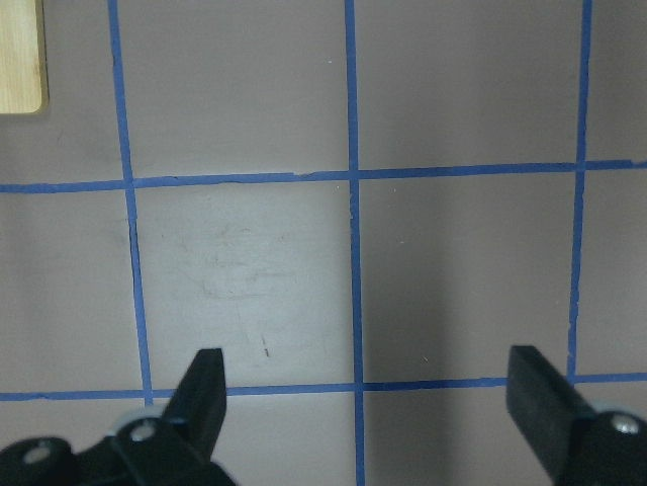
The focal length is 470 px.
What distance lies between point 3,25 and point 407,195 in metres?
0.451

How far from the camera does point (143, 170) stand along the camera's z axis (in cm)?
49.7

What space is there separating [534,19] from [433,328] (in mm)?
341

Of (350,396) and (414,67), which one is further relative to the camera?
(350,396)

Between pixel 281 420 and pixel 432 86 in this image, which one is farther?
pixel 281 420

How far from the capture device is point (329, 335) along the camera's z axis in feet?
1.686

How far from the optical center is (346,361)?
517 millimetres

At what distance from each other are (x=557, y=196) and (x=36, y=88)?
1.828 ft

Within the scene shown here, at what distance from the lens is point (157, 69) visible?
48.6 centimetres

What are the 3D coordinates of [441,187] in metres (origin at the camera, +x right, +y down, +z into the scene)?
(0.121, -0.058, 0.499)

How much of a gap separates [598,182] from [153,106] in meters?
0.480

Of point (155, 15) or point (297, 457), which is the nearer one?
point (155, 15)

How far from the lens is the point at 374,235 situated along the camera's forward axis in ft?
1.651

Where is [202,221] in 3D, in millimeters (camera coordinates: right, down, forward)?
(-134, -22, 502)

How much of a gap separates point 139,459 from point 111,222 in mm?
464

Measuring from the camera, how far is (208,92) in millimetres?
489

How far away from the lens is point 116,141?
19.44 inches

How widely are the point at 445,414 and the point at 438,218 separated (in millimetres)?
219

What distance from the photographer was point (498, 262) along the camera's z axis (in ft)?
1.661

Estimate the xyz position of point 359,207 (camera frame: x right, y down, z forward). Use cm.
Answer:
(3.4, -3.7, 50.1)

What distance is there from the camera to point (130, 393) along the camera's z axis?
1.707ft
